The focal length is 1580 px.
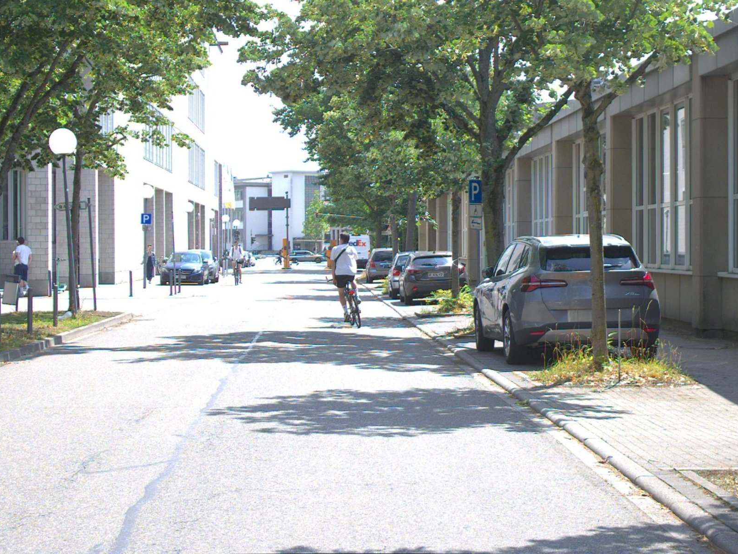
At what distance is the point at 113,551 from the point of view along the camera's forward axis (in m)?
7.99

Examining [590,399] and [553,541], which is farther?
[590,399]

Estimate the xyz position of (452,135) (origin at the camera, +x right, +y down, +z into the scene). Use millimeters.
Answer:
(1586, -2671, 30182)

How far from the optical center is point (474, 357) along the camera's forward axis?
22.3 meters

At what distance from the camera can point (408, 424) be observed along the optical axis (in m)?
13.6

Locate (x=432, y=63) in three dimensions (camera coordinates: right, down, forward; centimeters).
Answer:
(112, -377, 2807)

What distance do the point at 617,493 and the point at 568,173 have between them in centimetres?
3077

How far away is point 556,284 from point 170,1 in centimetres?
888

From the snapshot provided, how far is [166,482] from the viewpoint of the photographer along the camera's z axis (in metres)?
10.2

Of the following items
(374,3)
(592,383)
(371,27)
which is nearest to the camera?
(592,383)

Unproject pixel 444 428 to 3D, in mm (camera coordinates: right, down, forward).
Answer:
(636, 1268, 13307)

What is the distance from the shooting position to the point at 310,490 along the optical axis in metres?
9.96

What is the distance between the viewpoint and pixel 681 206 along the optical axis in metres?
29.9

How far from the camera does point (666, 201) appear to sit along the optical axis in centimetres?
3137

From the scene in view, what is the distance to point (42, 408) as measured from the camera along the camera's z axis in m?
15.0

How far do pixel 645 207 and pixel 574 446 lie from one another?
21067 mm

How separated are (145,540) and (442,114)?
22.5m

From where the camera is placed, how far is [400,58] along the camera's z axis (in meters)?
29.4

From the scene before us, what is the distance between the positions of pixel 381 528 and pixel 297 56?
19.6m

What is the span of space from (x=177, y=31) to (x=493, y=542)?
22.5 meters

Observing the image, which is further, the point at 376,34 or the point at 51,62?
the point at 51,62

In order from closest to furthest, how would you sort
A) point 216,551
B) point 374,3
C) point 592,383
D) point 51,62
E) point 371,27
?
point 216,551, point 592,383, point 374,3, point 371,27, point 51,62
